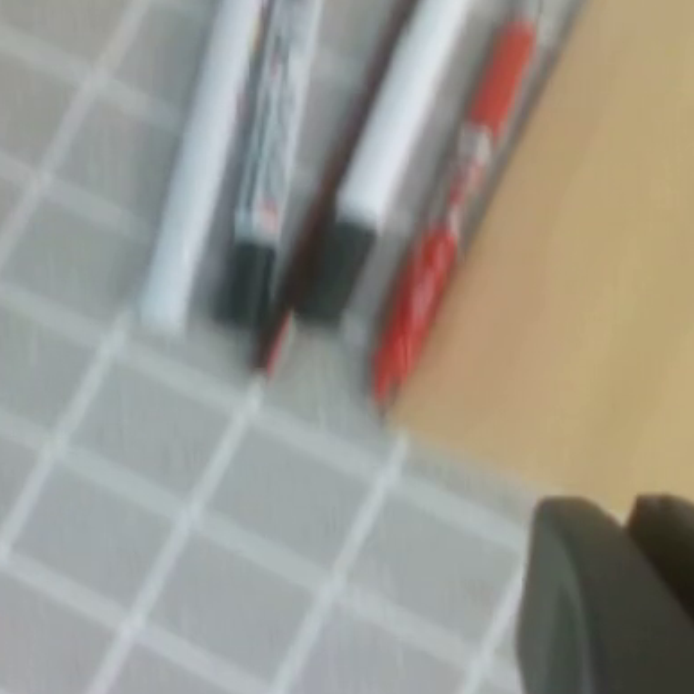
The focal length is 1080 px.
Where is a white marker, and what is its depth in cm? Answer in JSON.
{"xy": [216, 110], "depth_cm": 34.1}
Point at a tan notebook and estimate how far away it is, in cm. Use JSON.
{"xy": [603, 361], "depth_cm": 32.1}
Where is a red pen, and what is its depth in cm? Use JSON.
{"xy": [424, 280], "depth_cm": 32.9}
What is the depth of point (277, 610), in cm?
32.6
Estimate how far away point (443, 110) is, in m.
0.346
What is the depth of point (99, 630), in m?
0.329
